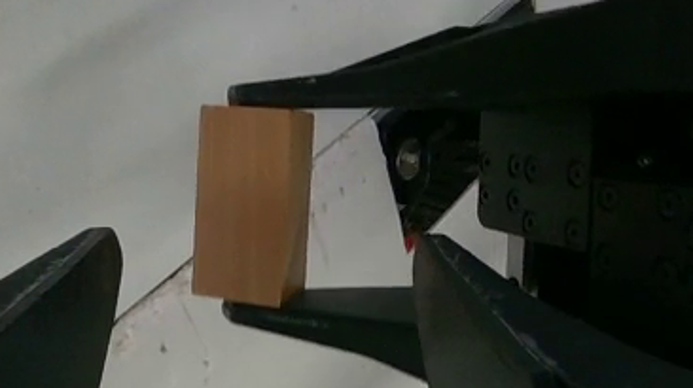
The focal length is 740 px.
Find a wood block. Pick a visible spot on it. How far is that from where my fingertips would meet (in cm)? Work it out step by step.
Where the fingertips would meet: pixel (265, 246), depth ≈ 14.9 cm
Wood block: pixel (256, 150), depth ≈ 18.4 cm
Forward = object depth - fingertip depth = 18.4 - 14.9 = 3.5 cm
Right of the fingertips ≈ -0.4 cm
Down from the fingertips ≈ -2.0 cm
Total distance = √(forward² + right² + down²) = √(3.5² + (-0.4)² + (-2.0)²) = 4.1 cm
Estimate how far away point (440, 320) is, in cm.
12.3
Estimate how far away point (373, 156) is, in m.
0.502
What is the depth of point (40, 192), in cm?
33.7
